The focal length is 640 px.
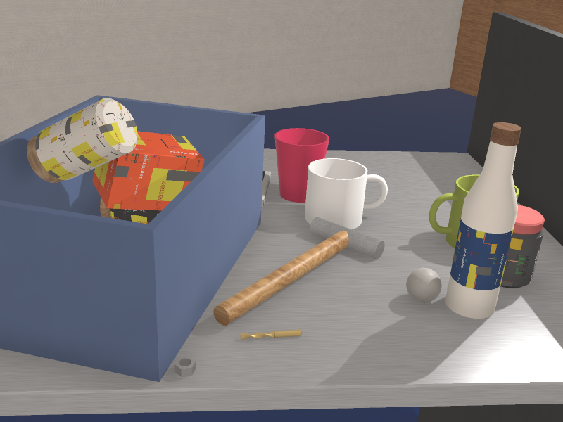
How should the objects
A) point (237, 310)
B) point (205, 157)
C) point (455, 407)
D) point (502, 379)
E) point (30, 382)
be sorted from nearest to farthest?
1. point (30, 382)
2. point (502, 379)
3. point (237, 310)
4. point (205, 157)
5. point (455, 407)

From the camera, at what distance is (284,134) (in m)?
1.06

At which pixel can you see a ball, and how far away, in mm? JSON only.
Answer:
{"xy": [424, 285], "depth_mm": 766}

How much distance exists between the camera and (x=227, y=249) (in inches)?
31.82

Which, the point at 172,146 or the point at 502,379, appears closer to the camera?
the point at 502,379

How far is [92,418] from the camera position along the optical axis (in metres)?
1.61

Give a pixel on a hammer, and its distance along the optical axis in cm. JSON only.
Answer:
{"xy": [298, 267], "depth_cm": 81.0}

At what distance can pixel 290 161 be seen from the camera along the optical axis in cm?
101.0

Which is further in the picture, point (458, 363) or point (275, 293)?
point (275, 293)

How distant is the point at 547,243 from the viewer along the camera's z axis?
955mm

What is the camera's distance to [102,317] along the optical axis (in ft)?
2.02

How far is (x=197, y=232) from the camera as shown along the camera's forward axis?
68.1 centimetres

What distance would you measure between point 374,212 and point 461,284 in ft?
0.96

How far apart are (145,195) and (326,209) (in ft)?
0.90

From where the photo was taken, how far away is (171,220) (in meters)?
0.60

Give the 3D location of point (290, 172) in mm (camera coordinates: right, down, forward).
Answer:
(14, -62, 1020)

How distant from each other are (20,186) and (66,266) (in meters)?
0.23

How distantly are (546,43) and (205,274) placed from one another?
671 mm

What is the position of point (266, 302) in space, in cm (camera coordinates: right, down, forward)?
(-1.8, 11.1, 77.4)

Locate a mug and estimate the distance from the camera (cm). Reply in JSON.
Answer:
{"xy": [339, 193], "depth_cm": 93.2}

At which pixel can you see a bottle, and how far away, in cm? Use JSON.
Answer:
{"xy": [485, 229], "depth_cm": 71.5}
